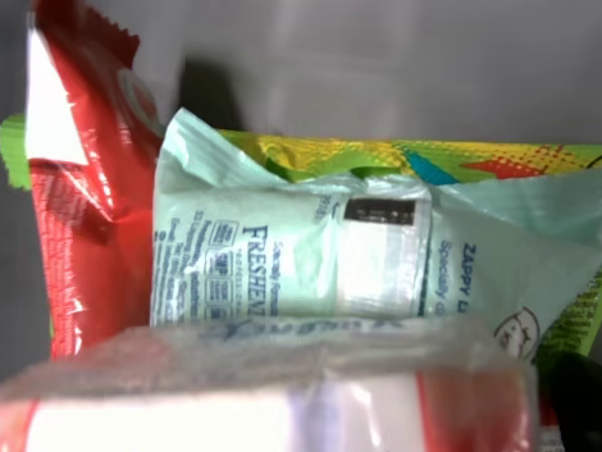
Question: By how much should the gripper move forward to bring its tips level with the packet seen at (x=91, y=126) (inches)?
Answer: 0.4

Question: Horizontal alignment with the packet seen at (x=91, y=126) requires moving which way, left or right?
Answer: left

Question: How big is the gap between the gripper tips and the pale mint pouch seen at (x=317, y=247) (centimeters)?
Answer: 3.8

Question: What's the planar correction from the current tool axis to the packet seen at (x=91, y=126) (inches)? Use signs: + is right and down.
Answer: -1.9, -2.2

